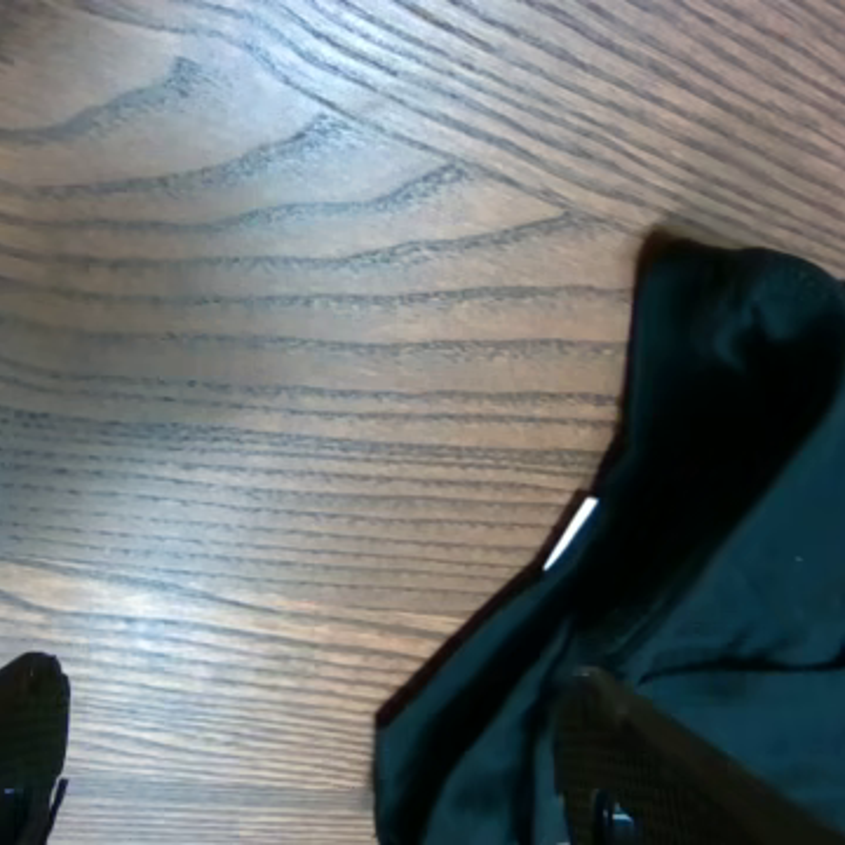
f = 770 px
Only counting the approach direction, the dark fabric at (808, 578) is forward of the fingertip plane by 124 mm.
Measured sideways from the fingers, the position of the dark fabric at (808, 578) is 156 mm right.
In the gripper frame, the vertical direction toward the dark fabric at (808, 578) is down.
